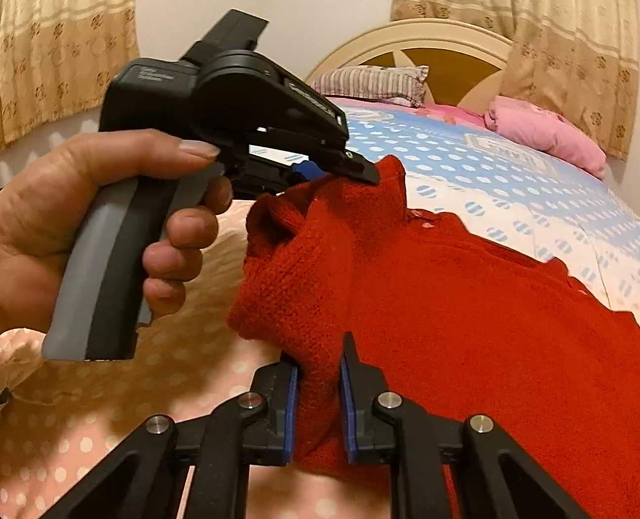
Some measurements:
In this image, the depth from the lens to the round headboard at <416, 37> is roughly 50.1 inches.
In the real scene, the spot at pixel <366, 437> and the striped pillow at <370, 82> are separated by 62.0 inches, point to point.
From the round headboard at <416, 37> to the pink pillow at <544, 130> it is 35.4 inches.
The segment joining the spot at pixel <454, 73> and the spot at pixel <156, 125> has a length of 66.9 inches.
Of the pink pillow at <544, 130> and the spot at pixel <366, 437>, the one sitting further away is the pink pillow at <544, 130>.
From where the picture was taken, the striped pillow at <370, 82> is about 51.8 inches away.
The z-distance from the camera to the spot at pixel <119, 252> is 3.6 inches.
